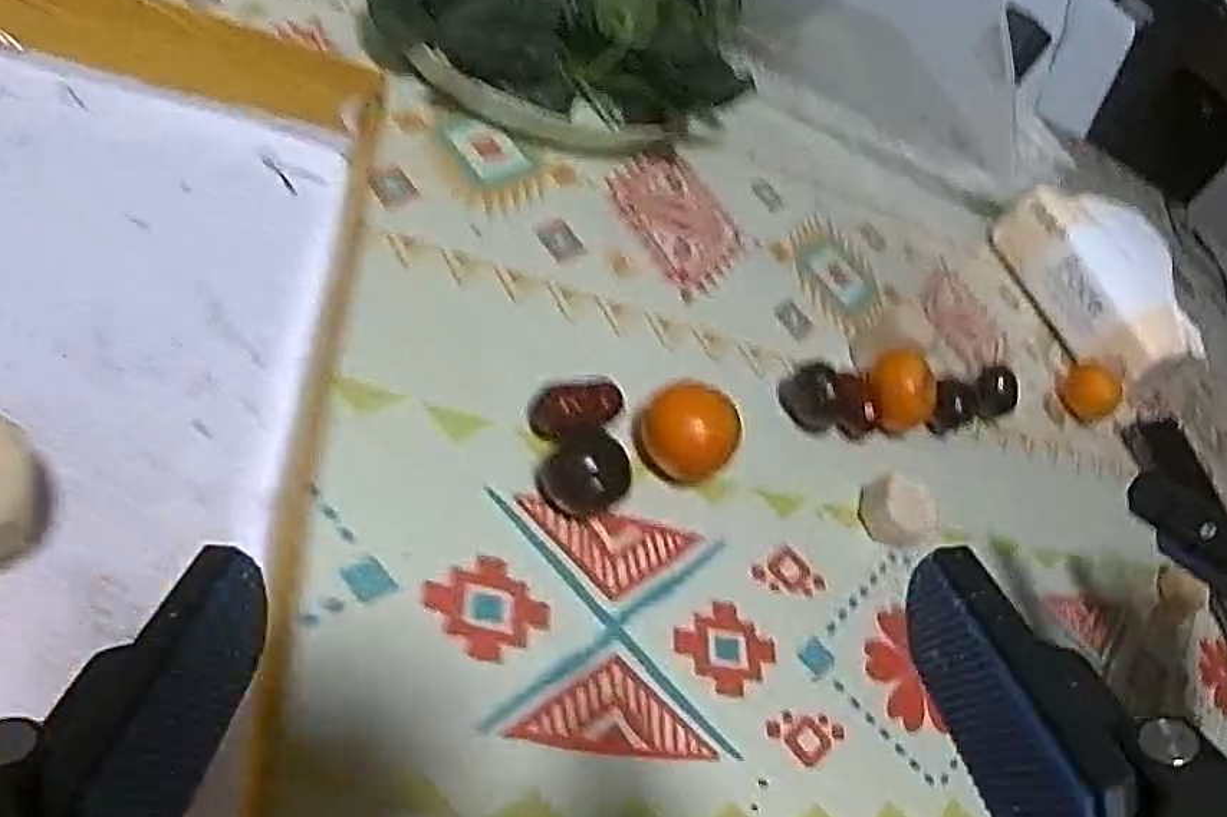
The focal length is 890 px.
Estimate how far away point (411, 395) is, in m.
0.278
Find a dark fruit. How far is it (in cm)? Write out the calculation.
Location: (584, 475)
Opposite edges: (553, 507), (618, 442)
Apparent size = √((618 - 553)² + (507 - 442)²) = 92 px
Real size ≈ 2.8 cm
Depth = focal length · real size / apparent size = 890 · 2.8 / 92 = 27.1 cm
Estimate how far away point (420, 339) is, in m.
0.294
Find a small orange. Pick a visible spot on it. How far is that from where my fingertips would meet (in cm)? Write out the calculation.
Where the fingertips would meet: at (587, 542), depth ≈ 13.1 cm
Small orange: at (687, 430), depth ≈ 28.5 cm
Ahead = object depth - fingertip depth = 28.5 - 13.1 = 15.4 cm
Right of the fingertips ≈ 3.2 cm
Down from the fingertips ≈ 0.4 cm
Total distance = √(ahead² + right² + down²) = √(15.4² + 3.2² + 0.4²) = 15.7 cm
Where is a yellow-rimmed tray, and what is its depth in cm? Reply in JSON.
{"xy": [81, 210], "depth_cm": 25.9}
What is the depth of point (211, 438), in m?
0.232
